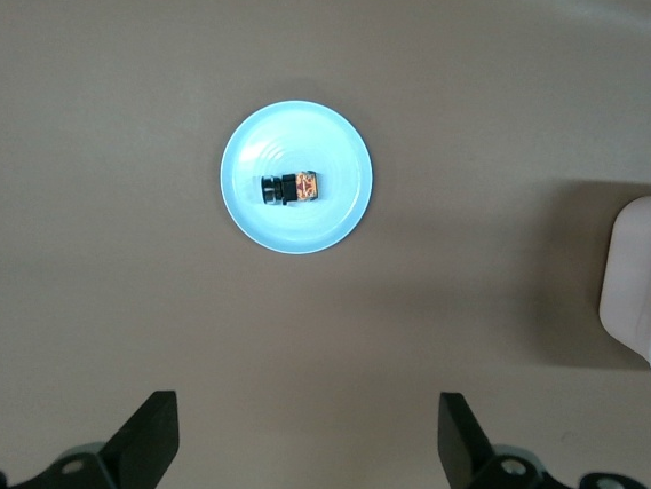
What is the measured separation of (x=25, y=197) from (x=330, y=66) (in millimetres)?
414

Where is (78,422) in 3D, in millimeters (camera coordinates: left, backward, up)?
(339, -609, -243)

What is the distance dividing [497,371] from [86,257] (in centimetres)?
57.1

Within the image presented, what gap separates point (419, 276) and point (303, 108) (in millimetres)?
260

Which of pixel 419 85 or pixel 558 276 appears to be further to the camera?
pixel 558 276

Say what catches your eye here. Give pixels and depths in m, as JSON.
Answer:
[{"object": "switch", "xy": [290, 188], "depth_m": 0.537}]

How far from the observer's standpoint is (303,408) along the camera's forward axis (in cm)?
61.1

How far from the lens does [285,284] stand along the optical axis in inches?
23.00

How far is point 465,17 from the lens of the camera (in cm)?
53.7

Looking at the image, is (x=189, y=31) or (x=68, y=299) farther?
(x=68, y=299)

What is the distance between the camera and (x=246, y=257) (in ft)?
1.897

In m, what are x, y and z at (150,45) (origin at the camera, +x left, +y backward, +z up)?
(0.210, -0.537, 0.239)

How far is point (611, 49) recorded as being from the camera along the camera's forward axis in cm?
54.5

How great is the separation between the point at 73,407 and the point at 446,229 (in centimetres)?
55.7

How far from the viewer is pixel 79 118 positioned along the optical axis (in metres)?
0.548

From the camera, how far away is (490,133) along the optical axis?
55.9cm

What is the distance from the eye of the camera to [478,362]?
605 mm
